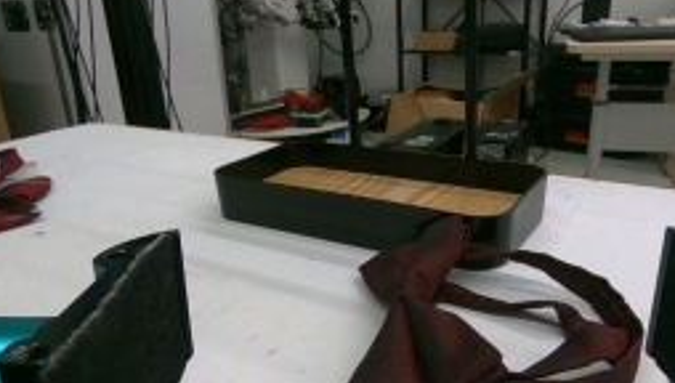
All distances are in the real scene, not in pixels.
The segment joining the spot at pixel (527, 254) and the spot at pixel (575, 118) has a length of 273 cm.
The segment joining the spot at pixel (580, 27) and the spot at pixel (482, 352) has a length of 155 cm.
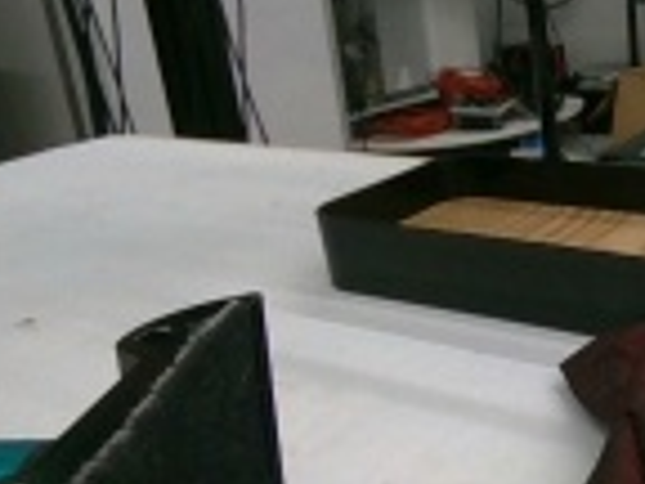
The segment joining the spot at pixel (391, 38) and the spot at pixel (329, 15) has a length of 56 cm.
The segment joining the spot at pixel (450, 91) and the spot at pixel (409, 114) has a length of 15 cm.
